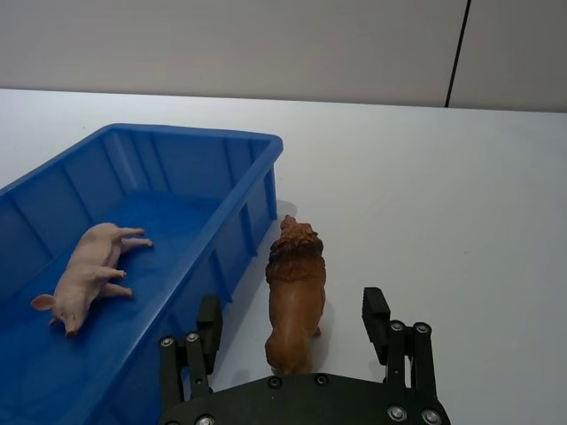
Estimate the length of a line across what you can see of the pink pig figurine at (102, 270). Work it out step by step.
Real size ≈ 8.3 cm
Opposite edges: (62, 322), (135, 228)
Size in pixels = sqrt((135 - 62)^2 + (322 - 228)^2) = 119 px
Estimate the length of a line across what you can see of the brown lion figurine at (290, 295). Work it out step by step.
Real size ≈ 3.0 cm
Opposite edges: (269, 295), (324, 295)
Size in pixels = 324 - 269 = 55 px
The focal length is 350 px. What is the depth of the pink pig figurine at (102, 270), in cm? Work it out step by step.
Depth = focal length * real size / size in pixels = 350 * 8.3 / 119 = 24.4 cm
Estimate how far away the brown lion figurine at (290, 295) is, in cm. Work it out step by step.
Depth = focal length * real size / size in pixels = 350 * 3.0 / 55 = 19.1 cm
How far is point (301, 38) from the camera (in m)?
0.481
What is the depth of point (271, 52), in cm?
50.5
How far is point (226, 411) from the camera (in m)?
0.103
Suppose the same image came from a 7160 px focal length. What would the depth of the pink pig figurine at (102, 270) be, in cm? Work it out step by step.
Depth = focal length * real size / size in pixels = 7160 * 8.3 / 119 = 499.4 cm
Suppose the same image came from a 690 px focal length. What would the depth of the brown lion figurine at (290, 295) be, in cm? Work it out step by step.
Depth = focal length * real size / size in pixels = 690 * 3.0 / 55 = 37.6 cm
